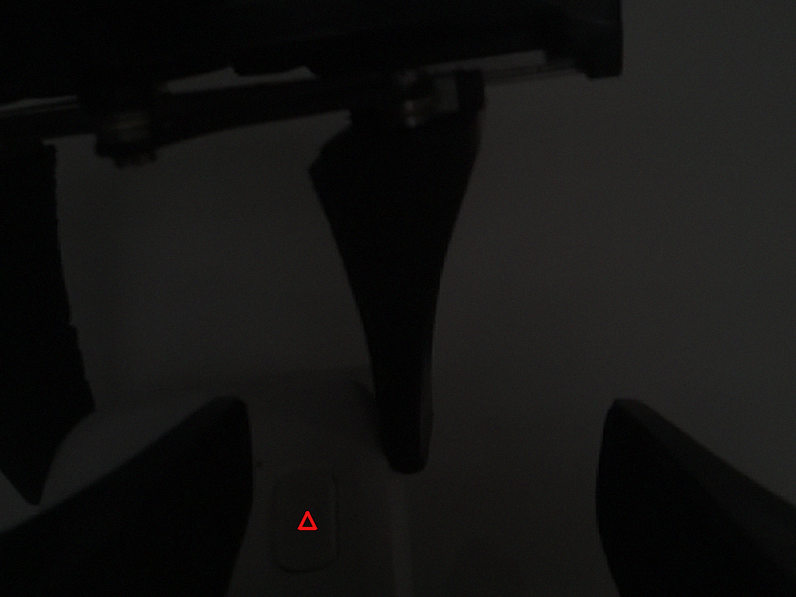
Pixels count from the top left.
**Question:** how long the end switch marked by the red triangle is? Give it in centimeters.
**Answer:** 1.9 cm end to end.

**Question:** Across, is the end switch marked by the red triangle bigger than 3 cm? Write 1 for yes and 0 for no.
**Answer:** 0

